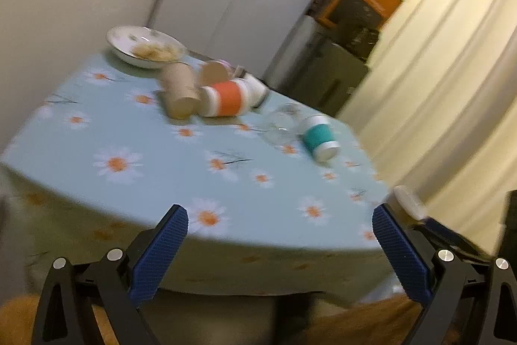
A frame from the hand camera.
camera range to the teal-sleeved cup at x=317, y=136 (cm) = 51.0
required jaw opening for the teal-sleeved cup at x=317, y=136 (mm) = 70
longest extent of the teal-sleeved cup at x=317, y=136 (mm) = 108
